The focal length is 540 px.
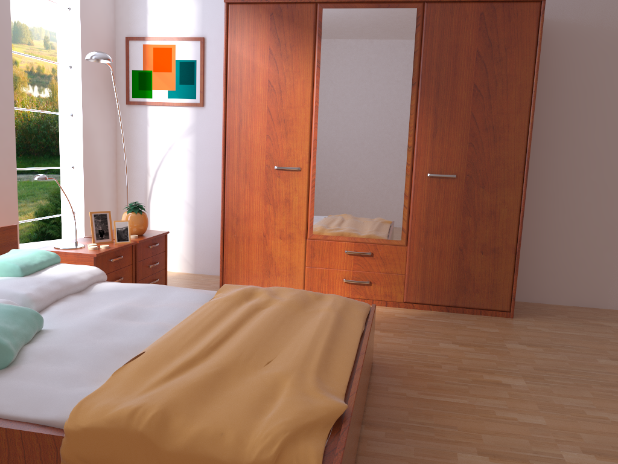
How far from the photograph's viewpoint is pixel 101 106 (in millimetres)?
4085

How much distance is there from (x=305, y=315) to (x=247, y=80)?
193cm

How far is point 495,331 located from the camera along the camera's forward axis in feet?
10.6

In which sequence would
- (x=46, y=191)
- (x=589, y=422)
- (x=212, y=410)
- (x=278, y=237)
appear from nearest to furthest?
(x=212, y=410)
(x=589, y=422)
(x=278, y=237)
(x=46, y=191)

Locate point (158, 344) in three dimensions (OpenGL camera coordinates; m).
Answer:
(-0.52, -0.39, -1.86)

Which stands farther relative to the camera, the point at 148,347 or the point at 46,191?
the point at 46,191

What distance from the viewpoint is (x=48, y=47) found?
5.48m

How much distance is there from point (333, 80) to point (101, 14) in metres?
1.90

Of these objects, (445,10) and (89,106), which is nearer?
(445,10)

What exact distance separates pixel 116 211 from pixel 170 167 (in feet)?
1.98

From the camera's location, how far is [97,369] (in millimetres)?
1723

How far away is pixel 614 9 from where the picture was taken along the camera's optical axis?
3556 mm

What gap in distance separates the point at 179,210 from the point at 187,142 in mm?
544

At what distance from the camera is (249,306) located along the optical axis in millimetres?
2322

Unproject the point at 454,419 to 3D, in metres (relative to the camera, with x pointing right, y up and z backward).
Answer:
(0.57, -0.74, -2.11)

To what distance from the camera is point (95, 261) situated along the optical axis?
2.90 m

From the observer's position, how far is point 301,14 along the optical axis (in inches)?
137

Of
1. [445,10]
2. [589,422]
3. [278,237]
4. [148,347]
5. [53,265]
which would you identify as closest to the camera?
[148,347]

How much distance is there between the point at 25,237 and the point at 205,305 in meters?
4.03

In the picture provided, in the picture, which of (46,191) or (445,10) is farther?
(46,191)

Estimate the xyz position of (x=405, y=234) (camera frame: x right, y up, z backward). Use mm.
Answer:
(643, -18, -3555)

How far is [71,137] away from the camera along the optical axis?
3.89 meters

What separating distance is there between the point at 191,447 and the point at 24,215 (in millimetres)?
4979
